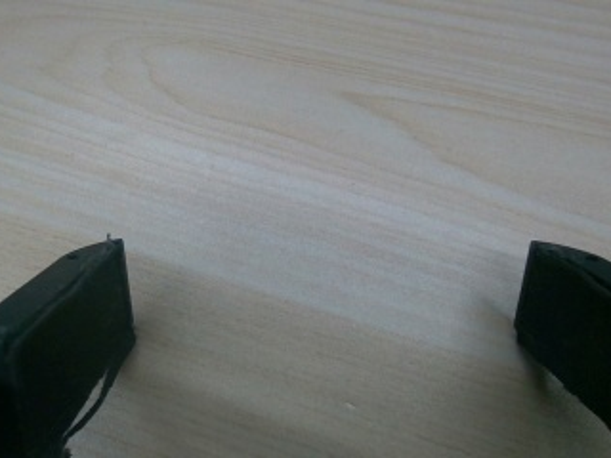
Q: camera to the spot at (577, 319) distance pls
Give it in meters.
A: From the viewpoint of this photo, the spot at (577, 319) is 0.074 m away.
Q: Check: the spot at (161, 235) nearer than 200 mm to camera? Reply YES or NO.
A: YES
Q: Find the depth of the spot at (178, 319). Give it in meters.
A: In this image, the depth of the spot at (178, 319) is roughly 0.098 m.
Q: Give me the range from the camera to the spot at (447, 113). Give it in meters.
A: Measured from the camera, the spot at (447, 113) is 0.131 m away.
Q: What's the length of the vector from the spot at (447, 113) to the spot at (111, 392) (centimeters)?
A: The distance separating the spot at (447, 113) and the spot at (111, 392) is roughly 12.0 cm.
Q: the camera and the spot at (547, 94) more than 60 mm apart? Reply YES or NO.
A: YES
